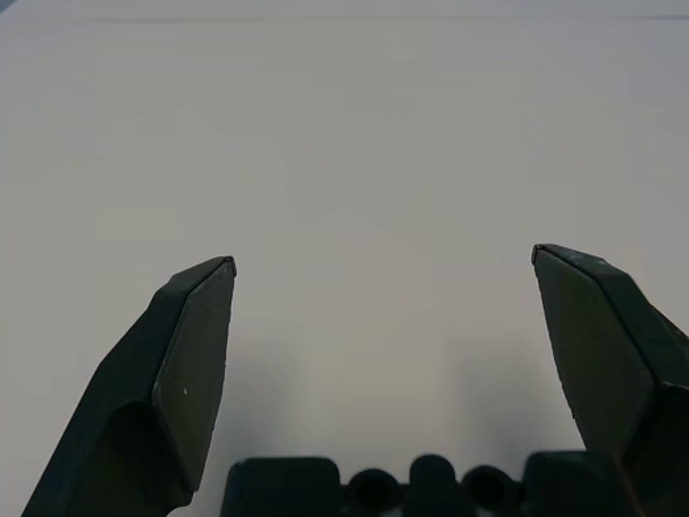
<question>Which object lies further away from the lens, the spot at pixel (x=222, y=249) or the spot at pixel (x=687, y=384)?</question>
<answer>spot at pixel (x=222, y=249)</answer>
<question>Depth of the spot at pixel (x=312, y=504) from the viewer in cm?</question>
<answer>6.1</answer>
<question>the depth at the spot at pixel (x=181, y=384) in cm?</question>
<answer>8.7</answer>
